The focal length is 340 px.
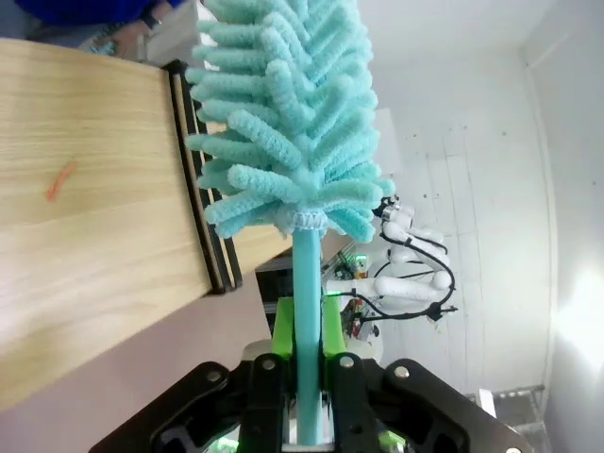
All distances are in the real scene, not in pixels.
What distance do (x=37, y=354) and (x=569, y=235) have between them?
10.941ft

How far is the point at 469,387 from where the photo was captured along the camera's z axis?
3432 millimetres

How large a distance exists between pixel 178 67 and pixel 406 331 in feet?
12.40

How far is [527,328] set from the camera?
3033 millimetres

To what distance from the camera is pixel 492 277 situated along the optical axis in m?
3.11

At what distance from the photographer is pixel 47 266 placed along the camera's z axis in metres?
0.15

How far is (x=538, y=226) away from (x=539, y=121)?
1.02m

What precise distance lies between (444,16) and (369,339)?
248.9 cm

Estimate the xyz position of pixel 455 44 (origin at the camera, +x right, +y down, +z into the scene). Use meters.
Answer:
(1.320, -1.621, 2.463)

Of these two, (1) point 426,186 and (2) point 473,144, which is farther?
(1) point 426,186

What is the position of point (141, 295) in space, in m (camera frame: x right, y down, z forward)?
(-0.110, 0.043, 0.211)

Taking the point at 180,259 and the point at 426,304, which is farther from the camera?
the point at 426,304

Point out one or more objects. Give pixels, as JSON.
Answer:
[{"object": "fluffy duster", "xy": [284, 124]}]

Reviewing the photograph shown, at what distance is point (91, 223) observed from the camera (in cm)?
18.0

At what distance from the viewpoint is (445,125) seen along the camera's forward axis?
9.738 ft

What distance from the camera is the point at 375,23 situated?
2.12m

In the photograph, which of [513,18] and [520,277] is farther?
[520,277]

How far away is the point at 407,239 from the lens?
1.81 m
